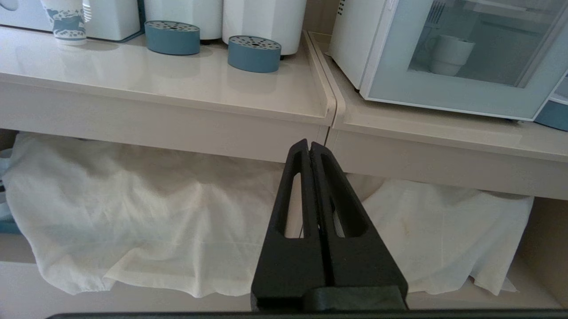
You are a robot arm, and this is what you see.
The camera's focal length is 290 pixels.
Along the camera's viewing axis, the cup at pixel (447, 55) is 52.8 centimeters out.
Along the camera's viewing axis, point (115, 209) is 71.8 centimeters out.
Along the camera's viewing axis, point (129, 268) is 72.2 centimeters out.
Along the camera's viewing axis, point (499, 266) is 81.6 centimeters out.
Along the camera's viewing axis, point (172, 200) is 71.4 centimeters out.
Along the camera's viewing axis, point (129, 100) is 46.4 centimeters out.
